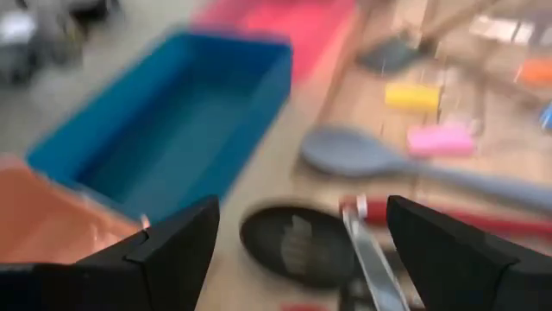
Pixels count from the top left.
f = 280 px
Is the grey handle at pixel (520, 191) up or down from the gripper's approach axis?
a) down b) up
a
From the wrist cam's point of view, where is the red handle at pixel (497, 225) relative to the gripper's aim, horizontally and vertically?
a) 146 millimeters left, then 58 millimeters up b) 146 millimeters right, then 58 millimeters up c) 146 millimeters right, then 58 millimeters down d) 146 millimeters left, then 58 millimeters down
c
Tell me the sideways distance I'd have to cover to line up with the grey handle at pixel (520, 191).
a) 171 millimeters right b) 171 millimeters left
a
